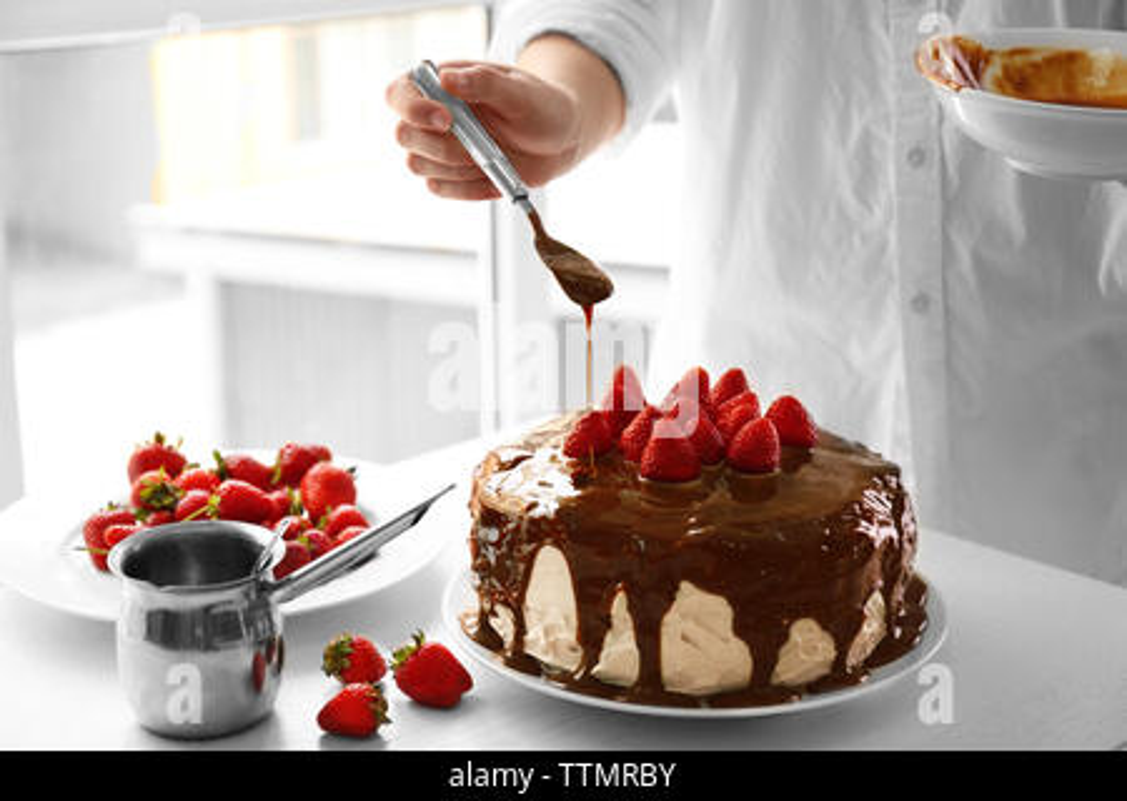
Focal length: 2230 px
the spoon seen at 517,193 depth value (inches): 49.0
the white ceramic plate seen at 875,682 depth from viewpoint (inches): 44.0
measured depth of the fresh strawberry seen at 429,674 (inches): 44.3
